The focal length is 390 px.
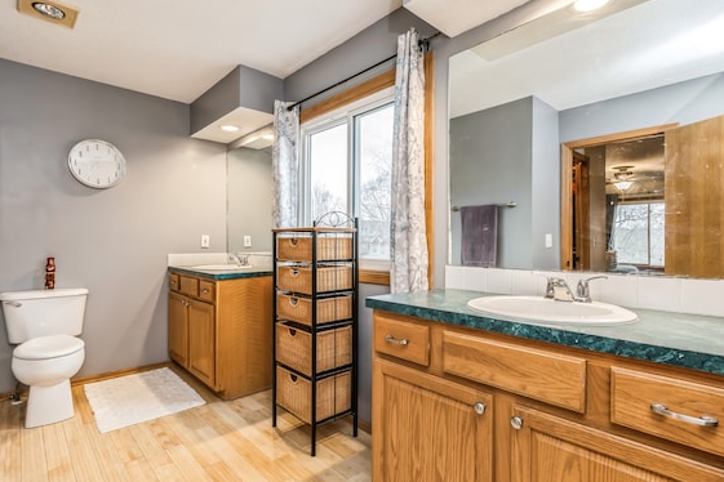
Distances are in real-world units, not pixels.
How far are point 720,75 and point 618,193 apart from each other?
0.44m

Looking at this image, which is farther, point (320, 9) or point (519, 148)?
point (320, 9)

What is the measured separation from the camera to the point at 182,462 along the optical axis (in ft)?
6.35

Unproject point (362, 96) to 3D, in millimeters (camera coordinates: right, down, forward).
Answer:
(-2, -878, 2329)

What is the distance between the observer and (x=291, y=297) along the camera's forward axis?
2.19 meters

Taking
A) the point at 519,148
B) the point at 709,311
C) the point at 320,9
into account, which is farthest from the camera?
the point at 320,9

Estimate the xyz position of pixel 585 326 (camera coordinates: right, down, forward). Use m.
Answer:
(0.59, 0.23, 1.03)

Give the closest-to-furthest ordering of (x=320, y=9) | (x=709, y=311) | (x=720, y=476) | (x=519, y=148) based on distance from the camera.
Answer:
(x=720, y=476) < (x=709, y=311) < (x=519, y=148) < (x=320, y=9)

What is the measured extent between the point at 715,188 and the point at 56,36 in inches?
133

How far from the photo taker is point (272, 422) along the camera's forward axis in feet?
7.55

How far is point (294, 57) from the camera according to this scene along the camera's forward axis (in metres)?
2.62

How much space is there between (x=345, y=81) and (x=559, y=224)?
1534 millimetres

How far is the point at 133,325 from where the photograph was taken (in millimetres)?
3186

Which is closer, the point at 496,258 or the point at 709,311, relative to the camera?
the point at 709,311

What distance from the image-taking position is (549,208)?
1601 mm

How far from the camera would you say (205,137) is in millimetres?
3504

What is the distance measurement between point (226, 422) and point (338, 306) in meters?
1.05

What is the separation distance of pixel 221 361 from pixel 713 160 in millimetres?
2715

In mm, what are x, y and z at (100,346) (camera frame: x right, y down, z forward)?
(-2086, 837, 3033)

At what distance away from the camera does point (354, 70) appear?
7.76 feet

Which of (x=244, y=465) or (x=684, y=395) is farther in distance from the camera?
(x=244, y=465)

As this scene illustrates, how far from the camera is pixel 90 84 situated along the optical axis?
9.82 feet

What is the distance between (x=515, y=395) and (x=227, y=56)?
2620mm
